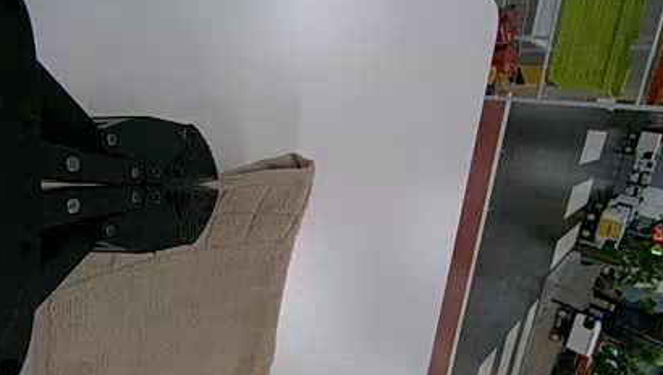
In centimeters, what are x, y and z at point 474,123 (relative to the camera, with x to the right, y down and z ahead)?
(22.0, -9.8, 53.3)

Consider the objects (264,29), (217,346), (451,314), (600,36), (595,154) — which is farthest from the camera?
(595,154)

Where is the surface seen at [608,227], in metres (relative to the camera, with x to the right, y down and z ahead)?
(5.690, 0.813, 7.061)

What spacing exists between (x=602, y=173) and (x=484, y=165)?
637.4 centimetres

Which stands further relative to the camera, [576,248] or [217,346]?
[576,248]

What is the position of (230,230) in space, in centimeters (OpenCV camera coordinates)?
(-7.8, 3.3, 27.3)

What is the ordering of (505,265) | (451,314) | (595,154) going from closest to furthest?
(451,314), (505,265), (595,154)

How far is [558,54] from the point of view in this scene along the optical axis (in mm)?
1194

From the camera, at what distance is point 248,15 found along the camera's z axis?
240 mm

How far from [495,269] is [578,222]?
4238mm

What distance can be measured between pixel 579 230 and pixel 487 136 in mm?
5876

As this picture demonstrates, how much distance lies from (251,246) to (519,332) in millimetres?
5875

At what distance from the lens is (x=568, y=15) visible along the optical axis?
3.783ft

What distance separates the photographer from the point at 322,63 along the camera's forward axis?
29.7 centimetres

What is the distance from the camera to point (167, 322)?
25.9cm

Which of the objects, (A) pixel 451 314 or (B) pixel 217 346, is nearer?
(B) pixel 217 346

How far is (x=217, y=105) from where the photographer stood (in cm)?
24.1

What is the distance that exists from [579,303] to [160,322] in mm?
7639

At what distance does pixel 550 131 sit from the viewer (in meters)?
3.908

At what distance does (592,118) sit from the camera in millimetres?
5450

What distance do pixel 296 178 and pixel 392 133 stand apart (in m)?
0.153

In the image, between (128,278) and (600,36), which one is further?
(600,36)

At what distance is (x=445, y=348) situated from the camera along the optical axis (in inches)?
125.32
